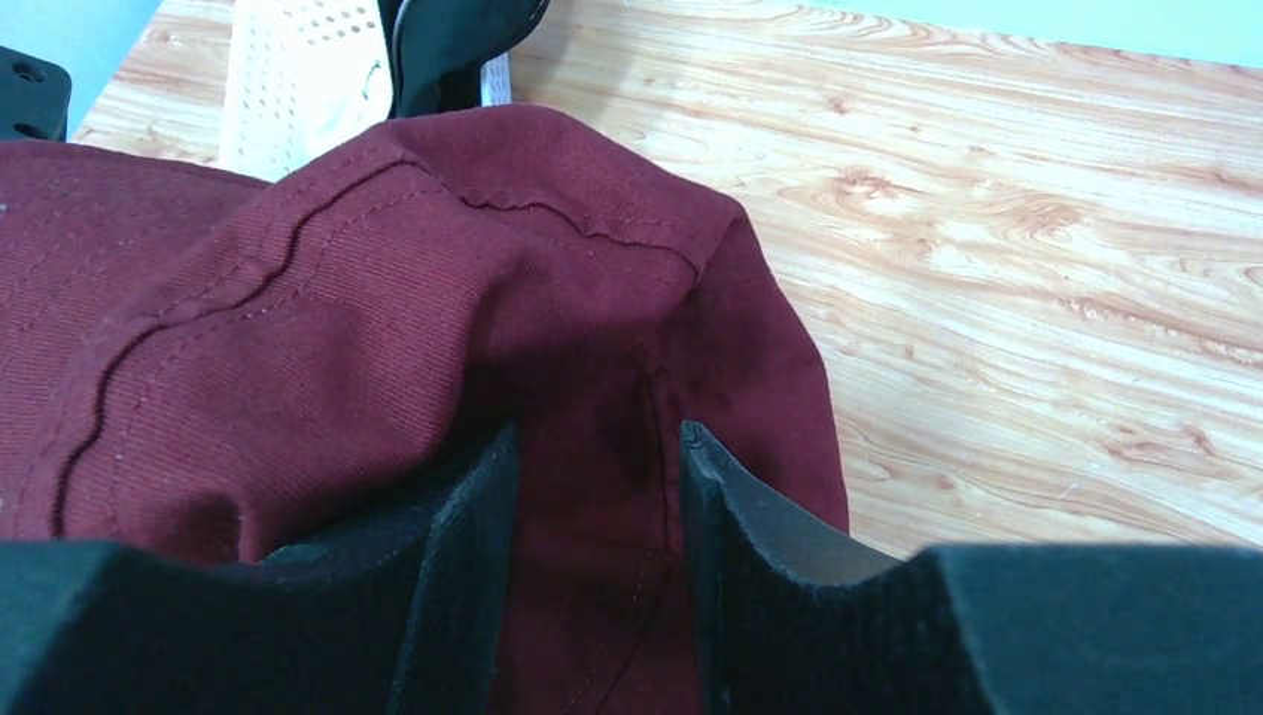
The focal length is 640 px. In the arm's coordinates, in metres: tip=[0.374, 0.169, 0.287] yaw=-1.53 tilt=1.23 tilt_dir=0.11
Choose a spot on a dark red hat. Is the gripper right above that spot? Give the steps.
Dark red hat: at (373, 298)
Where the gripper would land: (599, 437)
Offset right in the image ≈ -0.024 m
Offset up in the image ≈ 0.009 m
Image right, in the arm's axes = (cos(yaw), sin(yaw)) = (cos(-1.53), sin(-1.53)) = (0.041, -0.999)
Image up, in the arm's axes = (-sin(yaw), cos(yaw)) = (0.999, 0.041)
Move = offset right × image right + offset up × image up = -0.024 × (0.041, -0.999) + 0.009 × (0.999, 0.041) = (0.008, 0.024) m
Goal = tip + move = (0.374, 0.169) + (0.008, 0.024) = (0.382, 0.193) m
Distance to move = √(0.008² + 0.024²) = 0.025 m
Lined up (within 0.02 m)? 0.025 ≥ 0.02, so no
